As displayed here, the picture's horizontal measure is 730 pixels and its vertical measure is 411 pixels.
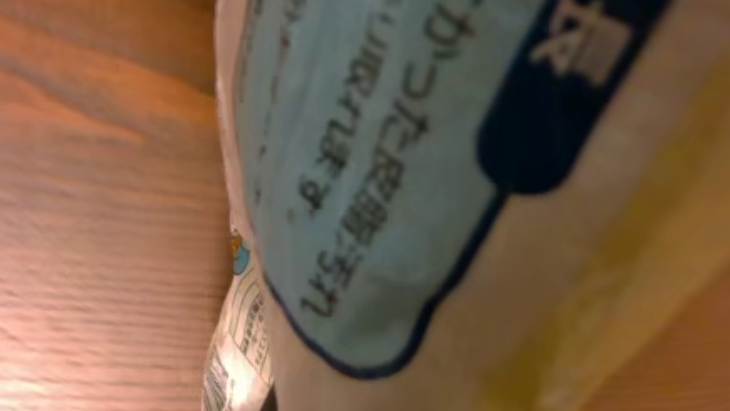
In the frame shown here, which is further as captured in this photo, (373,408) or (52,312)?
(52,312)

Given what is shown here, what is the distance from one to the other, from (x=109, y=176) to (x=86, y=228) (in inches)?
0.72

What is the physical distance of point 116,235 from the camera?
17.3 centimetres

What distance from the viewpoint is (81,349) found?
176 mm

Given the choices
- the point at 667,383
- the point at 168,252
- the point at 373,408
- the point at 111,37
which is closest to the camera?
the point at 373,408

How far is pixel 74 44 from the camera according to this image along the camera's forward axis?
157mm

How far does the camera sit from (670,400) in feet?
0.98

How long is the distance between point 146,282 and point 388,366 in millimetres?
140

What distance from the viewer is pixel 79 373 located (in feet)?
0.58

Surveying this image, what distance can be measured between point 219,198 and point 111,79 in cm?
5.1

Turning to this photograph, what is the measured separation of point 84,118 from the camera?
16.2 centimetres

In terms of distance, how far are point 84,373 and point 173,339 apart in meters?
0.03

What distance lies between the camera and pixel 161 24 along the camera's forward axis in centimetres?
16.6

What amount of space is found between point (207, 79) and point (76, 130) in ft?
0.14

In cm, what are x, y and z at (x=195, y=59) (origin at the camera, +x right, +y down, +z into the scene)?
(-5.5, -4.8, 17.2)

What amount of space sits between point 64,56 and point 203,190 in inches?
2.33

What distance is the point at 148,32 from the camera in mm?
165

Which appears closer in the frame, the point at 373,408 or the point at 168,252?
the point at 373,408

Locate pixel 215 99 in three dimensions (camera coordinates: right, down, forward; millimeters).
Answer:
(-50, -35, 177)

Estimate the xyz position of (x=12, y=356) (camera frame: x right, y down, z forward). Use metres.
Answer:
(-0.113, 0.048, 0.167)

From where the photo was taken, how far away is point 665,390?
0.30m

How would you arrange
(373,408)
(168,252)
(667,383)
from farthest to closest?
(667,383)
(168,252)
(373,408)

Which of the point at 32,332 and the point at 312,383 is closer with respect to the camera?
the point at 312,383
